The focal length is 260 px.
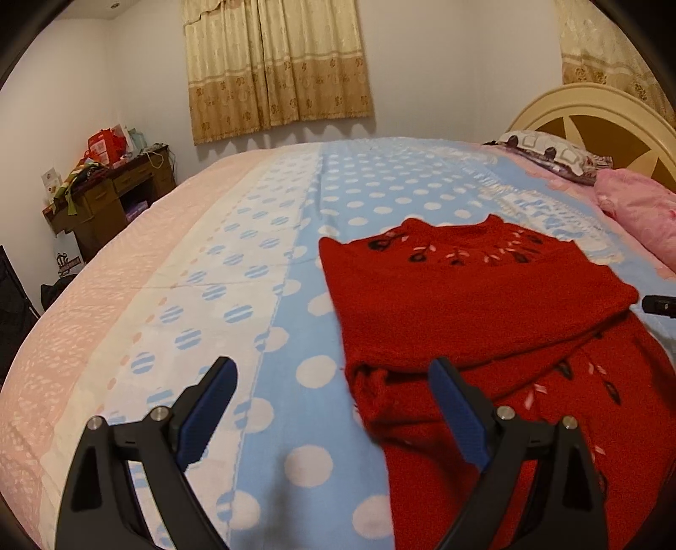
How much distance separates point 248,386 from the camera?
18.4 centimetres

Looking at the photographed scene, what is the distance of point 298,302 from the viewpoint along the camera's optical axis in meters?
0.254

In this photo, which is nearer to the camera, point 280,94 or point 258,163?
point 258,163

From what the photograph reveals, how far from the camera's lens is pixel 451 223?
0.355m

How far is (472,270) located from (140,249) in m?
0.548

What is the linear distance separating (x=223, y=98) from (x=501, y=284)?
7.473ft

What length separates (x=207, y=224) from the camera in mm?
445

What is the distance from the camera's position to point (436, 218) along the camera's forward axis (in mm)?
372

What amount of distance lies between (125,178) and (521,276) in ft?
7.088

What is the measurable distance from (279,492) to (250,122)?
7.331ft

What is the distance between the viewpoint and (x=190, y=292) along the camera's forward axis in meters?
0.285

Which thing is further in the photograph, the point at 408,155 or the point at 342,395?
the point at 408,155

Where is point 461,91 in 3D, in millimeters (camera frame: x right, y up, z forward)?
(1109, 1671, 1504)

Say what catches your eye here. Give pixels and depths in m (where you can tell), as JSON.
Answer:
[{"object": "red knit sweater", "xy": [486, 305], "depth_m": 0.203}, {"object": "beige curtains", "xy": [279, 68], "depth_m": 1.417}, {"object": "cream headboard", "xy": [600, 123]}, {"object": "cluttered wooden desk", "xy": [114, 191]}, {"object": "blue polka-dot bedspread", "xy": [338, 191], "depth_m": 0.506}]

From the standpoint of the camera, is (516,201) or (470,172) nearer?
(516,201)

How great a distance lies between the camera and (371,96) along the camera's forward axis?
1.635 meters

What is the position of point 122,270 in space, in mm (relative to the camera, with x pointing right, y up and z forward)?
(-364, 32, 344)

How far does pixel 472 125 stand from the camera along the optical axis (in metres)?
1.690
